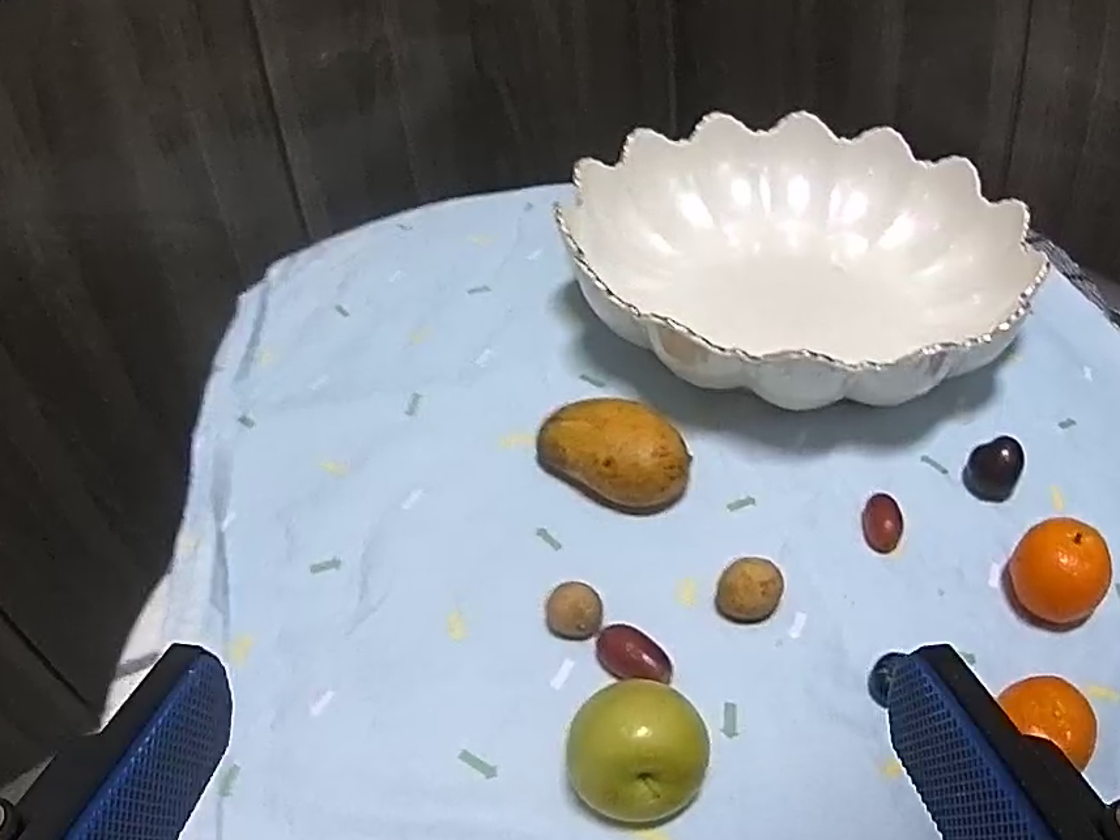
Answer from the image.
Query: Putting the dark plum at (996,465) and the green apple at (637,753) in a lunchbox without changing their sideways order in the image, on which side does the green apple at (637,753) end up: left or right?
A. right
B. left
Result: B
Query: In a y-up frame laid over the photo, is the y component of the offset vector from the green apple at (637,753) toward the dark plum at (996,465) negative or positive?
A. negative
B. positive
Result: B
Query: As a diptych made by cutting this image in two, which panel omits the dark plum at (996,465), right or left?
A. left
B. right
Result: A
Query: A hand reaching in from which edge of the photo is more likely to knock the empty white scalloped bowl at (799,267), right or left?
A. left
B. right
Result: B
Query: Using screen coordinates where y increases downward, is the dy needed to move a cursor from the dark plum at (996,465) to the green apple at (637,753) positive or negative?
A. positive
B. negative
Result: A
